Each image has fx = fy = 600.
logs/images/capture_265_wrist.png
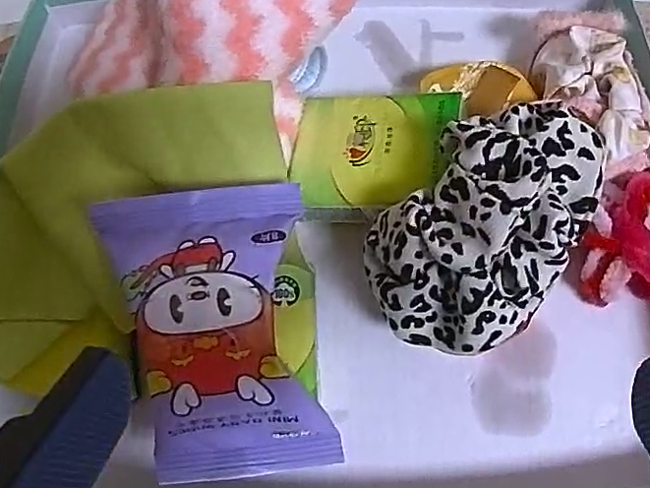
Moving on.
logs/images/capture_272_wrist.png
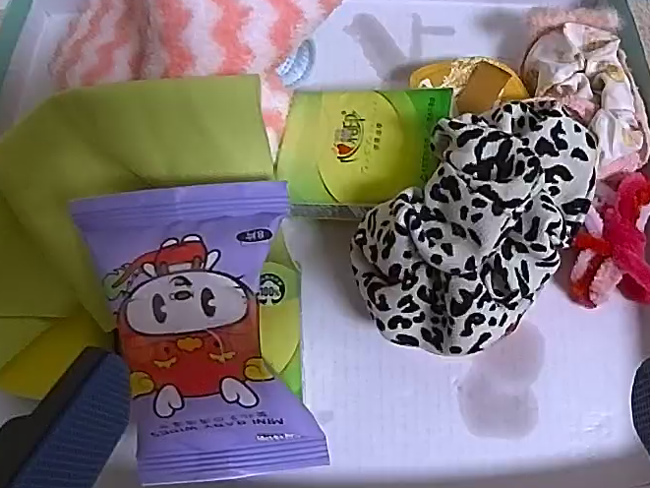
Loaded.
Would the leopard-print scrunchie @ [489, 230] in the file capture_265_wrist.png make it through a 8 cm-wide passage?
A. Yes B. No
A.
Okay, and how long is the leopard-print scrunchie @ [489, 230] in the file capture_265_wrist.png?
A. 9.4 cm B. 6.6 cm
A.
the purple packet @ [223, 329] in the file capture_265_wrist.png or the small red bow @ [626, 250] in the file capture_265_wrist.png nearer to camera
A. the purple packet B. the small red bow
A.
